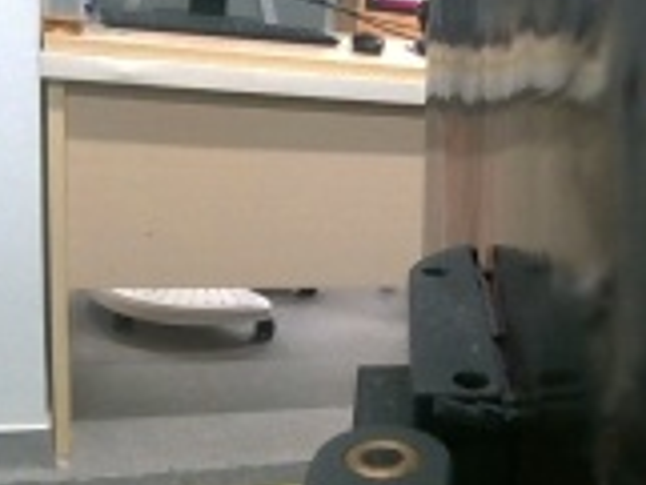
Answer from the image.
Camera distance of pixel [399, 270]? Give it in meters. 1.61 meters
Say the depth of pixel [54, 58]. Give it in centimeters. 135 centimeters
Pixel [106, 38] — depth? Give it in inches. 57 inches
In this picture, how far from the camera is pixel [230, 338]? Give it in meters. 2.08 meters
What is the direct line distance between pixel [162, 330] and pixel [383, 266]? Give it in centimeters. 72 centimeters
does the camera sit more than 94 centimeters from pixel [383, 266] yes
